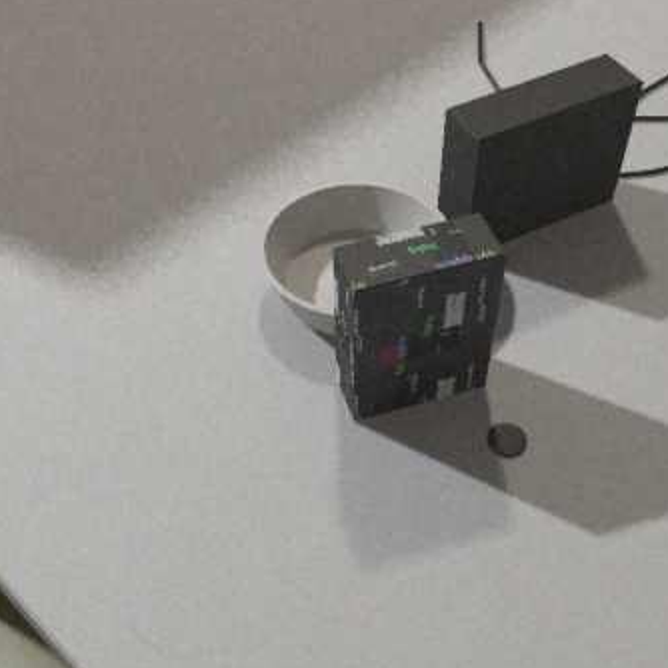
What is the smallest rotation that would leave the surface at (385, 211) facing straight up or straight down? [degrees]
about 68 deg
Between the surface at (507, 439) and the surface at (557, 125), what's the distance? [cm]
about 18 centimetres
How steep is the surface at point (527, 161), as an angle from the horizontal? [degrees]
about 90 deg
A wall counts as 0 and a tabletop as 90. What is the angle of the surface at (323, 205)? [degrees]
about 21 deg
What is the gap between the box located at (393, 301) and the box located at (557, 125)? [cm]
about 7 centimetres
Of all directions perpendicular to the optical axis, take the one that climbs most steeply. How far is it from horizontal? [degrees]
about 42 deg
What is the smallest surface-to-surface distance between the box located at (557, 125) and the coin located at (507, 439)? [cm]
about 12 centimetres
